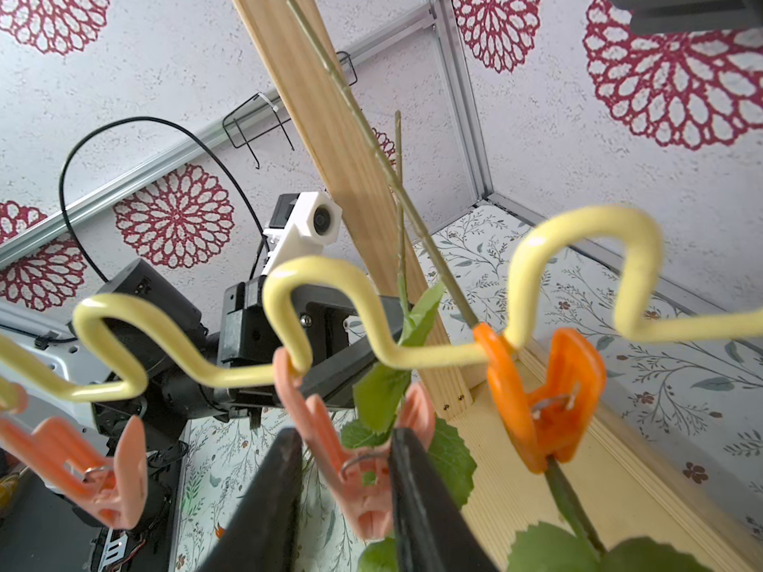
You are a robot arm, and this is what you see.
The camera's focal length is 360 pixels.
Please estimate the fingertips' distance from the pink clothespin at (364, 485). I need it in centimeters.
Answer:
1.7 centimeters.
